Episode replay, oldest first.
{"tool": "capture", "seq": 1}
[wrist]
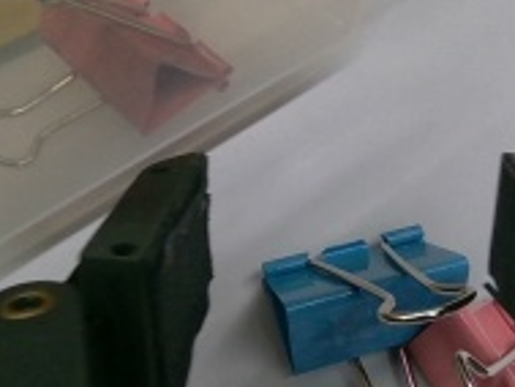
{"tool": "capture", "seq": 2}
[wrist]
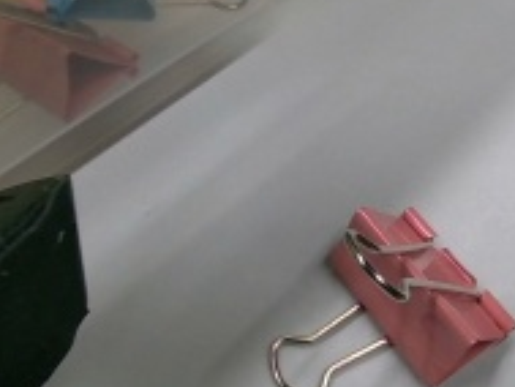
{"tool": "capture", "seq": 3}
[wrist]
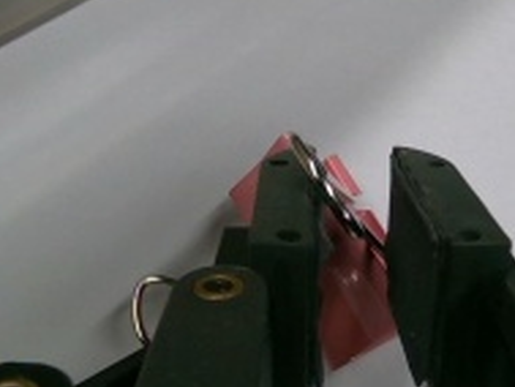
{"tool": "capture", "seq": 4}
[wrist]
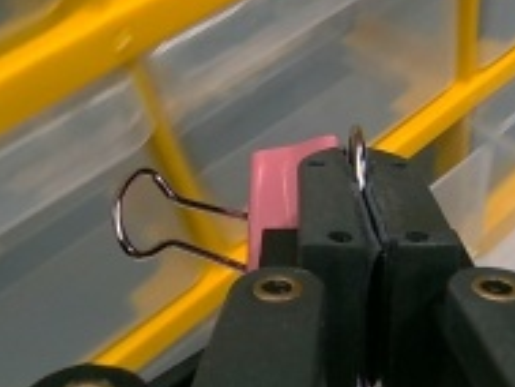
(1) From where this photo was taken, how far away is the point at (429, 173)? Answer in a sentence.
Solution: Along the camera's viewing axis, the point at (429, 173) is 0.247 metres out.
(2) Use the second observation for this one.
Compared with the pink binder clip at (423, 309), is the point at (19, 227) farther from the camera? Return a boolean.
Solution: False
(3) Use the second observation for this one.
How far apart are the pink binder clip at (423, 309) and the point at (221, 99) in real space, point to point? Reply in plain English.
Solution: Straight-line distance, the pink binder clip at (423, 309) to the point at (221, 99): 0.099 metres.
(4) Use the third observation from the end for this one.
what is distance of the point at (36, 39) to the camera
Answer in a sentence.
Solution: From the lens, the point at (36, 39) is about 0.136 metres away.
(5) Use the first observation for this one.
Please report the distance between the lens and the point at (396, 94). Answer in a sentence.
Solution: The camera's distance to the point at (396, 94) comes out to 0.182 metres.
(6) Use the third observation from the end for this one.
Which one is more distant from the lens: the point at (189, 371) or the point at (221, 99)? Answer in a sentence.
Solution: Between the point at (189, 371) and the point at (221, 99), the more distant from the lens is the point at (221, 99).
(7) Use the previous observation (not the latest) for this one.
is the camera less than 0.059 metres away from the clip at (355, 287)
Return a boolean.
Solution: False
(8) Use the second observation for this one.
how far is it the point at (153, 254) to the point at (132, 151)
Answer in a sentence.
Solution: The distance of the point at (153, 254) from the point at (132, 151) is about 0.038 metres.
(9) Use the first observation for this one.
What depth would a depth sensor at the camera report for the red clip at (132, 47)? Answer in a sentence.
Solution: In camera coordinates, the red clip at (132, 47) has a depth of 0.114 metres.
